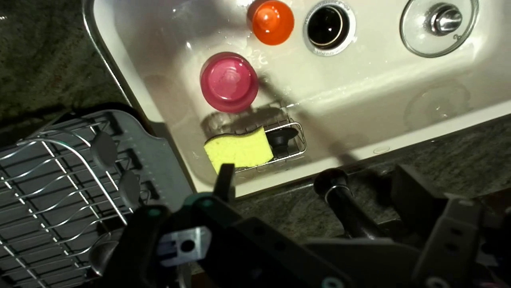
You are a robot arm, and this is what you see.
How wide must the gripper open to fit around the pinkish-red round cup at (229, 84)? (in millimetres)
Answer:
About 124 mm
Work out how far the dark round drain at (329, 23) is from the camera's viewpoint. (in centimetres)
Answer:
About 61.9 cm
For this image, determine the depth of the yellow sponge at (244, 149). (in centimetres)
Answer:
About 54.2 cm
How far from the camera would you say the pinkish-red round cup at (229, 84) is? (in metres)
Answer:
About 0.653 m
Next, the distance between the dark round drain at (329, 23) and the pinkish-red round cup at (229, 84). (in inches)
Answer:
About 9.8 in
